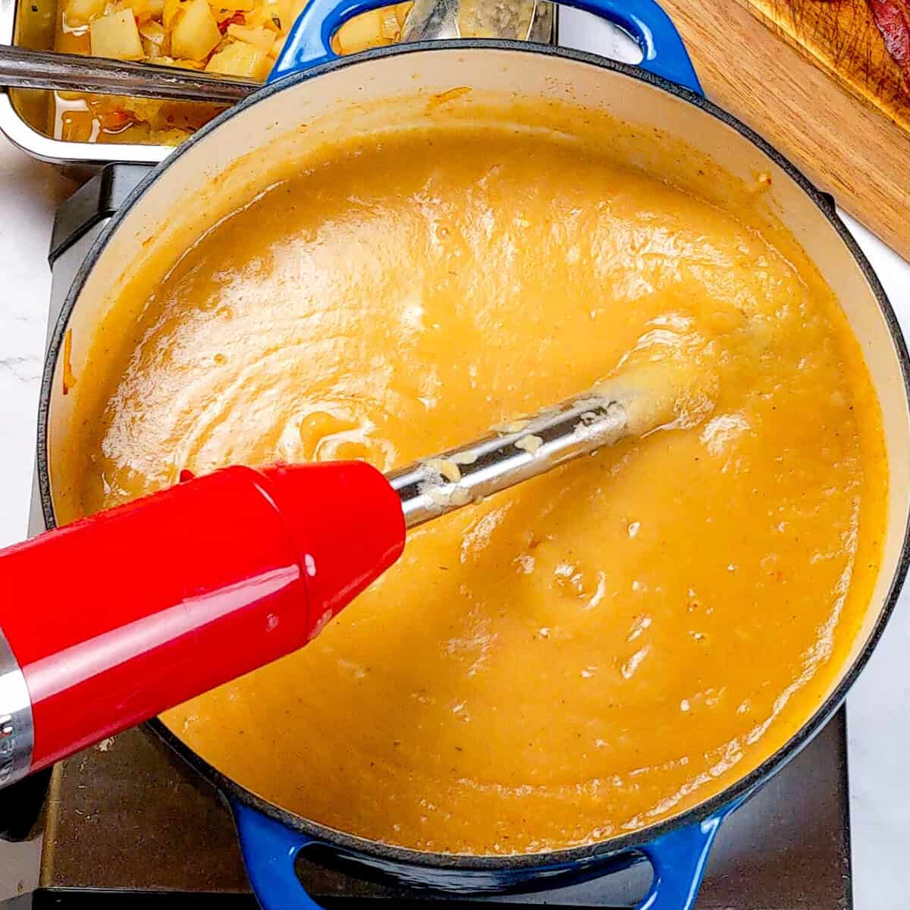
Input: Estimate the distance between the camera and the stainless steel blender shaft. (Unit: inches) Digits only.
Output: 20.1
